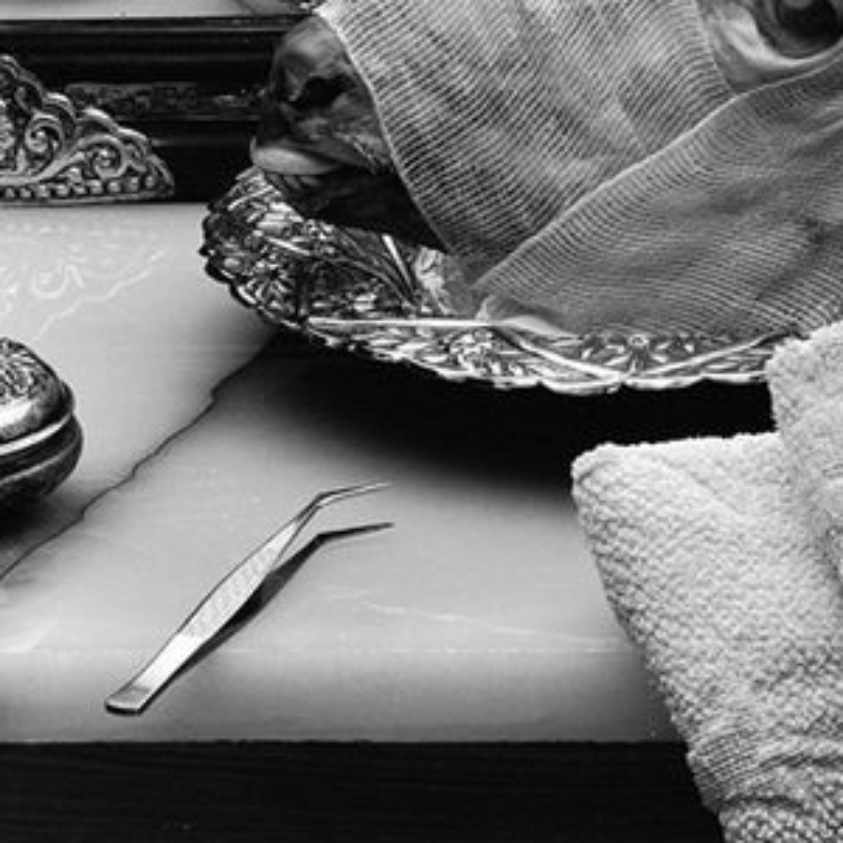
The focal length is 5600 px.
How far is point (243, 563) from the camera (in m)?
1.421
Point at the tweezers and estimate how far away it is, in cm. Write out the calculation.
Position in the image: (226, 602)
Edge pixels: (113, 712), (383, 481)
Span in the image = sqrt((383 - 113)**2 + (712 - 481)**2) = 355 px
True span ~ 8.9 cm
Depth = focal length * true span / span in the image = 5600 * 8.9 / 355 = 140.4 cm
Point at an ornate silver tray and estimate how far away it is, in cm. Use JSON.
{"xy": [498, 352], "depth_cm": 146.2}
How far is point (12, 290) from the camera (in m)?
1.579
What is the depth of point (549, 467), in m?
1.482
